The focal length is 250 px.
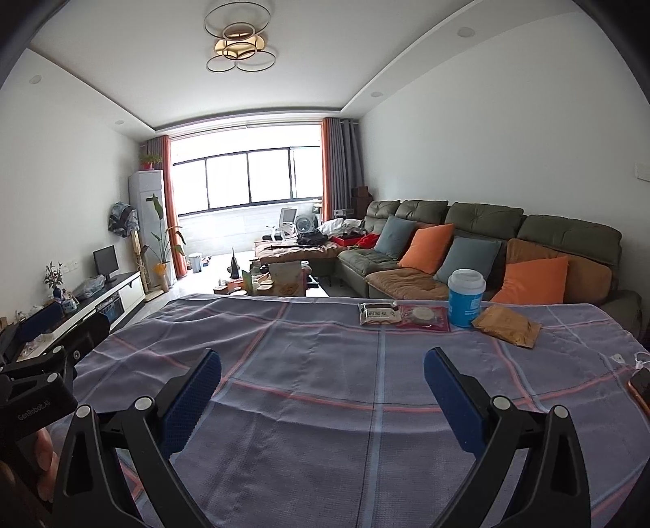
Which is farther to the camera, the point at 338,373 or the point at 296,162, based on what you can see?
the point at 296,162

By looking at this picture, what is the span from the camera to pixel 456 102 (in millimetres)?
1543

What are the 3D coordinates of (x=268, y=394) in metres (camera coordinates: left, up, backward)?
(0.054, -0.119, -0.234)

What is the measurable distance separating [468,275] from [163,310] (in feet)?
1.851

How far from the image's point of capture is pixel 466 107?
4.764 feet

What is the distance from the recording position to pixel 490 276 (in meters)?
1.226

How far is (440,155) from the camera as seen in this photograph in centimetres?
196.2

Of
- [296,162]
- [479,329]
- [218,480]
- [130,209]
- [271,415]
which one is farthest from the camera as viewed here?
[296,162]

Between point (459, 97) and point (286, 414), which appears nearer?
point (286, 414)

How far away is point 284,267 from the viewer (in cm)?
125.4

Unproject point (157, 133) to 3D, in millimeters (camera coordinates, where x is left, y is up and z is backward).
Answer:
(2451, 2200, -2667)

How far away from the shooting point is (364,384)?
0.244 m

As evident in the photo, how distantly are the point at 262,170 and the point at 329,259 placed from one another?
3039 mm

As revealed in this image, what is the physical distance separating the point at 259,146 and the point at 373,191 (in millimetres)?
2522

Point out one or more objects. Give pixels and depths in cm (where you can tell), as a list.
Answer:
- purple checked cloth (366, 365): 27.5 cm
- dark snack packet (378, 312): 37.8 cm
- brown crumpled bag (507, 325): 29.3 cm
- phone (640, 386)
- red-edged wrapper (425, 317): 36.2 cm
- white lid (467, 279): 31.9 cm

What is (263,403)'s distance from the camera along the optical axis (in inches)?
8.74

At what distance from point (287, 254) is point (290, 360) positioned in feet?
7.075

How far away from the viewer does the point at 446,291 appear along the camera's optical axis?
4.269ft
